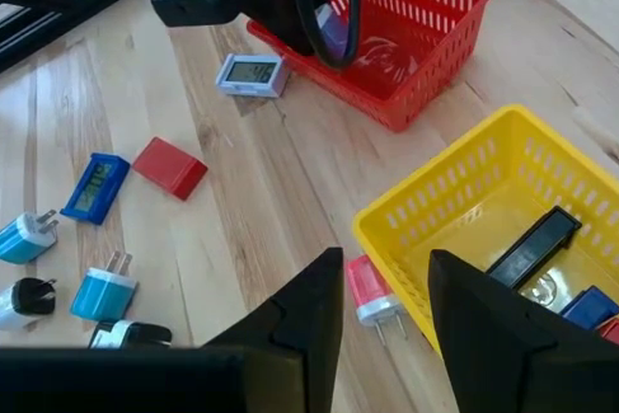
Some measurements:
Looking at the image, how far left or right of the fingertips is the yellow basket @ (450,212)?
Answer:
right: 52 millimeters
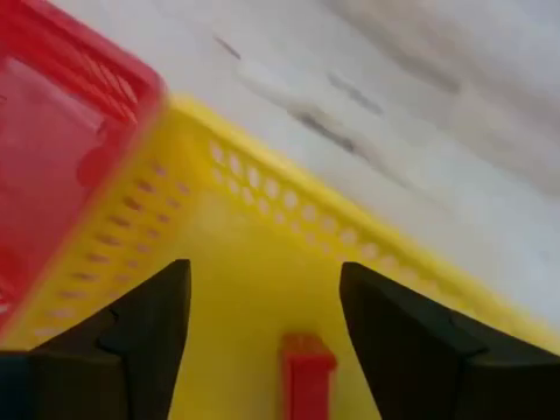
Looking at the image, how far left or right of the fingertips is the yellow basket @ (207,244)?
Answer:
left: 21 millimeters
